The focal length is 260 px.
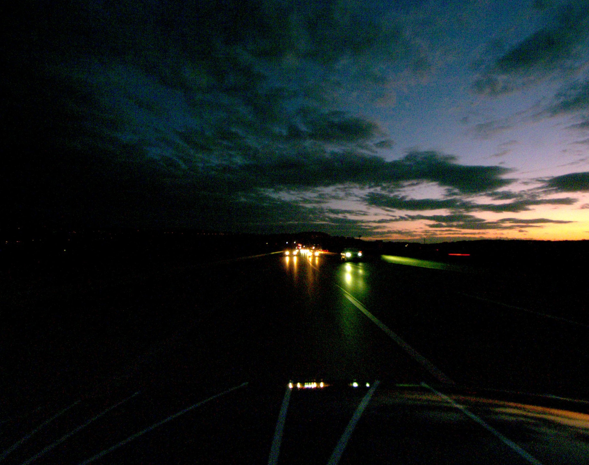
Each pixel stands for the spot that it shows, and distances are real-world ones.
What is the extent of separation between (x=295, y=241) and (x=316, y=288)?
5382 centimetres

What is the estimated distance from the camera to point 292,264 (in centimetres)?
2659

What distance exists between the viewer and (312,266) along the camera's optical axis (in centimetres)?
2385

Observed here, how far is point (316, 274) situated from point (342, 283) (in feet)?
14.2

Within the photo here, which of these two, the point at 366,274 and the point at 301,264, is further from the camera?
the point at 301,264

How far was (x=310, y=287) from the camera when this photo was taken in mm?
11019

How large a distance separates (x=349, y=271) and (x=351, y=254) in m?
16.3

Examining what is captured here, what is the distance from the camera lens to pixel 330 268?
20.4 meters

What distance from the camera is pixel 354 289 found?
393 inches

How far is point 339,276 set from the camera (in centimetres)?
1469

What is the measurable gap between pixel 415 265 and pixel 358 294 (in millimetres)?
13662

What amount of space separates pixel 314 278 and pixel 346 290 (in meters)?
4.36

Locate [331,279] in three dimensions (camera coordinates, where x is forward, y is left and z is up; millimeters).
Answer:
(13503, -1991, -2501)

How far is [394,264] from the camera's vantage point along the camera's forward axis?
75.4 ft

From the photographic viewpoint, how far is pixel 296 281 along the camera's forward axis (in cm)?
1308

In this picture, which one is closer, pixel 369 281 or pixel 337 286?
pixel 337 286

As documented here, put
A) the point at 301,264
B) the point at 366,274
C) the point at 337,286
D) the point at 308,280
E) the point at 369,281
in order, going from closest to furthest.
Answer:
the point at 337,286
the point at 369,281
the point at 308,280
the point at 366,274
the point at 301,264

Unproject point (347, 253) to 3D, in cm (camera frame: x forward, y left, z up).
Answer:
(3328, -706, -280)

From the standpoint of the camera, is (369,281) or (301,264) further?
(301,264)

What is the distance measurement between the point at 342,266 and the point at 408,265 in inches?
216

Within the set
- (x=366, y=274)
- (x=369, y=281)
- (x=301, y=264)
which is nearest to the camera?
(x=369, y=281)

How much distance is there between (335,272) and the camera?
17032 mm

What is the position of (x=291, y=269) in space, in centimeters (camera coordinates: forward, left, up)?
(2110, 20, -307)
